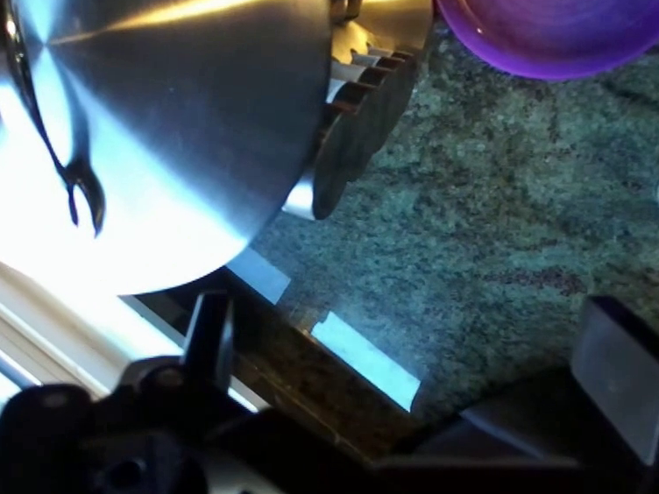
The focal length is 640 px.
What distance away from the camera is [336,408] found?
25.49 inches

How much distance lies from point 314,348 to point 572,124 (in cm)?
30.3

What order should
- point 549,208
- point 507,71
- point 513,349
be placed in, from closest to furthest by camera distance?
1. point 507,71
2. point 549,208
3. point 513,349

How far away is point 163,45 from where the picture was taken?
0.639 ft

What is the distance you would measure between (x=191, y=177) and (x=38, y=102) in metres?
0.06

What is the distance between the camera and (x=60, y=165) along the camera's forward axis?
210mm

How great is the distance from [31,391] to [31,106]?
12.5 cm

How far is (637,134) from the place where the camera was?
0.50 metres

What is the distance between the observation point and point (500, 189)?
0.53m

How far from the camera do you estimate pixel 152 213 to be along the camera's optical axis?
21.8 centimetres

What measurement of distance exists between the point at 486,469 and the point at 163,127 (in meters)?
0.15

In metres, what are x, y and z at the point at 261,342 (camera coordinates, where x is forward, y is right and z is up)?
(0.640, -0.069, -0.095)

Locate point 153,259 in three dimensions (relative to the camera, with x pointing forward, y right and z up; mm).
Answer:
(227, -63, -5)

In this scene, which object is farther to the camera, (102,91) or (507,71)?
(507,71)

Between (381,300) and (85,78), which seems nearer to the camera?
(85,78)

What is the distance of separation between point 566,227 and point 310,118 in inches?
15.31

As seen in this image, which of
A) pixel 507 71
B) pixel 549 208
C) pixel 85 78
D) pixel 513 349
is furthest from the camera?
pixel 513 349

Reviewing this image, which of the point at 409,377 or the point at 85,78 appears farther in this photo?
the point at 409,377

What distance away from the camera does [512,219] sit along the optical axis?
1.775ft

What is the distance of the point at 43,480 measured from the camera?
86mm

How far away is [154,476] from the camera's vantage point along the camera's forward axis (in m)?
0.11

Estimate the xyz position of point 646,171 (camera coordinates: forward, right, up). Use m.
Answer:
(0.507, 0.238, 0.057)
